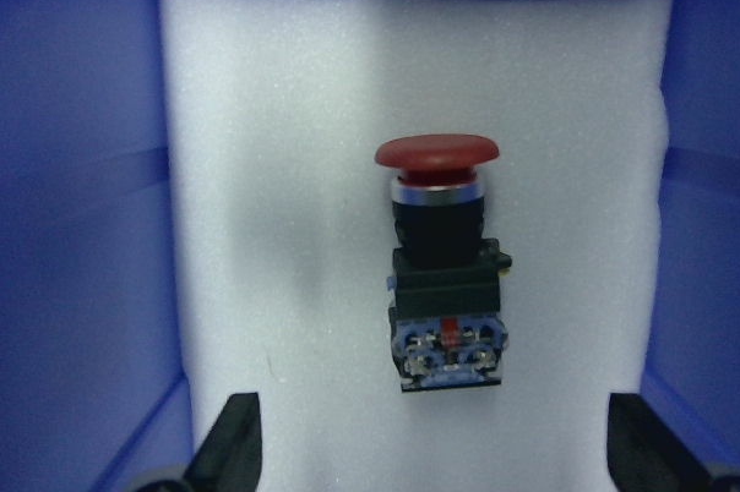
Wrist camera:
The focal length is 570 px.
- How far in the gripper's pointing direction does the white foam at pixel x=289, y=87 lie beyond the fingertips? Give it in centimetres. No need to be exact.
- ~4 centimetres
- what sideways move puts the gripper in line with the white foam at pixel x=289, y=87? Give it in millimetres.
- 49 millimetres left
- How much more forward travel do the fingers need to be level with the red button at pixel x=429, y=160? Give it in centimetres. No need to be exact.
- ~1 centimetre
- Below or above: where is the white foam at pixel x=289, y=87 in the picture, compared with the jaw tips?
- above
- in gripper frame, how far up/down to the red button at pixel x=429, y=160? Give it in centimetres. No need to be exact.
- 7 centimetres up
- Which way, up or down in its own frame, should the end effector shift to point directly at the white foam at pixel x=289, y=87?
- up
